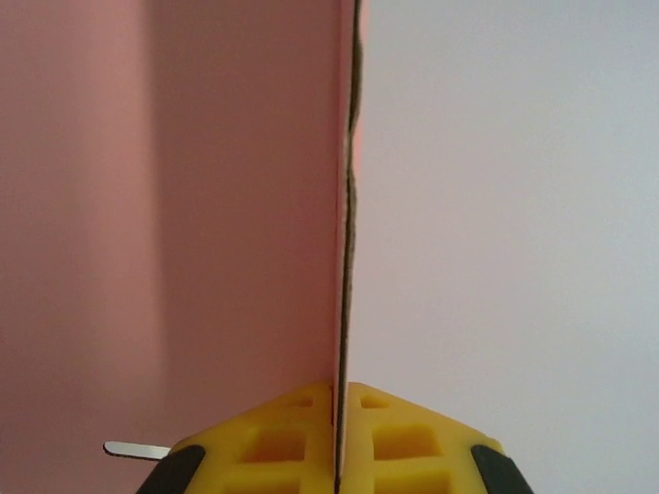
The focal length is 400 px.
Question: Are the camera and the surface at (2, 279) separated by more than 300 mm?
A: Yes
B: No
Answer: B

Question: depth of the surface at (389, 473)
A: 58 mm
B: 31 mm
Answer: A

Question: Measure the surface at (363, 440) to the surface at (344, 463), straight line. Report lengths in mm.
Answer: 8 mm

Question: Checking: how far is the surface at (344, 463) from my camera right now?
A: 20 mm
B: 35 mm
C: 59 mm
D: 102 mm
Answer: C

Question: Is the camera more than 160 mm away from the surface at (363, 440)?
A: Yes
B: No
Answer: B

